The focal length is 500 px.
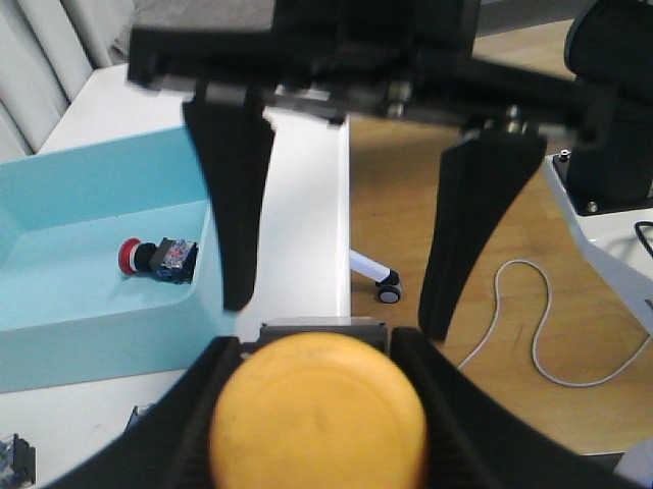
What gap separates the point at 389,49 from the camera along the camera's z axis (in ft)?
0.467

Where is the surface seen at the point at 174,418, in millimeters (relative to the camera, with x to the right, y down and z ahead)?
(-23, 30, 77)

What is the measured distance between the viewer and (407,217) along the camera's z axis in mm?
1698

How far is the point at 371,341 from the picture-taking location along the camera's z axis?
0.106 meters

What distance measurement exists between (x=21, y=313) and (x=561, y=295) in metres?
1.347

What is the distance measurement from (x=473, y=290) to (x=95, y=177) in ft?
3.947

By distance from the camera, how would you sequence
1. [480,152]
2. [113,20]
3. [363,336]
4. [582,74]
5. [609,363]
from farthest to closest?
[609,363]
[113,20]
[582,74]
[480,152]
[363,336]

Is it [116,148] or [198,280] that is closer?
[198,280]

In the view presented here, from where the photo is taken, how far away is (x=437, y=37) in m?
0.143

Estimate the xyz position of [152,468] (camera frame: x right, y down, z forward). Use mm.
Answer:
(-22, 31, 64)

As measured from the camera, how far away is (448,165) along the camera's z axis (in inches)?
6.90

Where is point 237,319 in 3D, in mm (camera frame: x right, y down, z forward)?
(-82, 89, 459)

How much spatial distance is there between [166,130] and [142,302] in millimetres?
180

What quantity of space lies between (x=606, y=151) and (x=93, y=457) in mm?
424

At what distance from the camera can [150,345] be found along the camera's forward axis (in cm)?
39.4

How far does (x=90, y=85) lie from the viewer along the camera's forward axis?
0.884 meters

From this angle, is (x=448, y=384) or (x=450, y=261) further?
(x=450, y=261)

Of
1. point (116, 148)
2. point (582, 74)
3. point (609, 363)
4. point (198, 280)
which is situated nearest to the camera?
point (198, 280)

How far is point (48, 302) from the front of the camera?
53.4 cm

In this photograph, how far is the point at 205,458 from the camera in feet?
0.258

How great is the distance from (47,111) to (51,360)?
1.667ft

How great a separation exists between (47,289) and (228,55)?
1.611 feet
